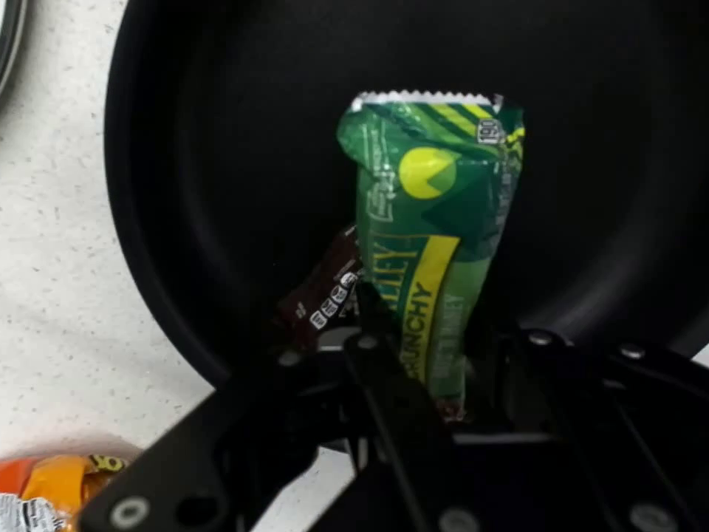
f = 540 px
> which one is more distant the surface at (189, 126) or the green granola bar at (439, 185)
the surface at (189, 126)
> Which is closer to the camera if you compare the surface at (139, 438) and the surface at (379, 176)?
the surface at (379, 176)
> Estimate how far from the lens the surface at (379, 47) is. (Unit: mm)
~235 mm
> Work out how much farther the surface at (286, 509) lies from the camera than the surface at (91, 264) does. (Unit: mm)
~91 mm
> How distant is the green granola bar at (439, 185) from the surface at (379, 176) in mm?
~15 mm
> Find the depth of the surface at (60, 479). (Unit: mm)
~264 mm
